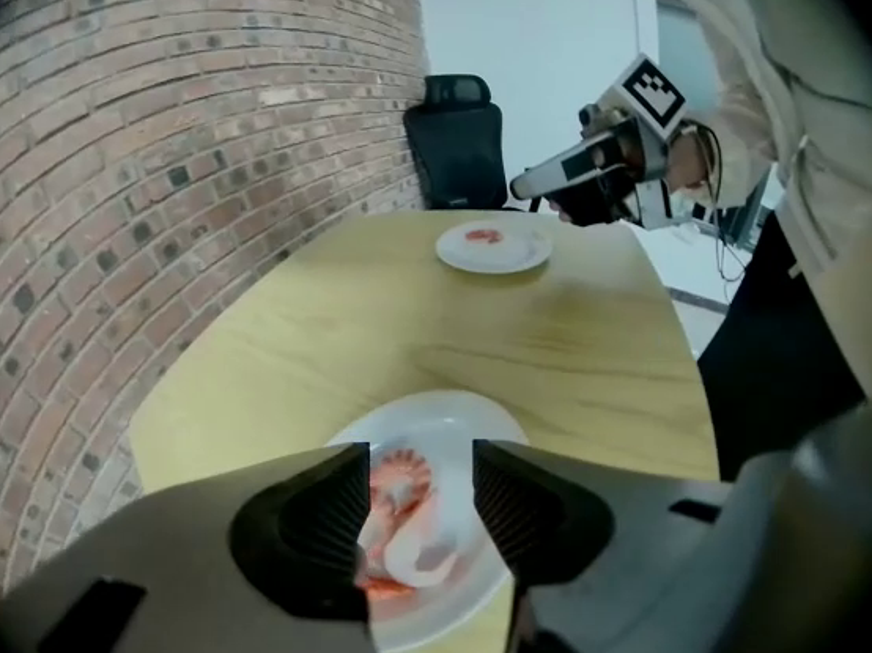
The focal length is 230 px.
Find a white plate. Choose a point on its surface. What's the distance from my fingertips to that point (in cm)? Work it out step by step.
Where the fingertips would meet: pixel (436, 431), depth ≈ 11.0 cm
White plate: pixel (493, 246), depth ≈ 30.2 cm
Ahead = object depth − fingertip depth = 30.2 − 11.0 = 19.2 cm
Right of the fingertips ≈ 9.1 cm
Down from the fingertips ≈ -15.7 cm
Straight-line distance = √(ahead² + right² + down²) = √(19.2² + 9.1² + (-15.7)²) = 26.4 cm
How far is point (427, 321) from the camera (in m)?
0.226
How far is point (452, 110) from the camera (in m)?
0.880
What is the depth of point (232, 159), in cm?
39.1
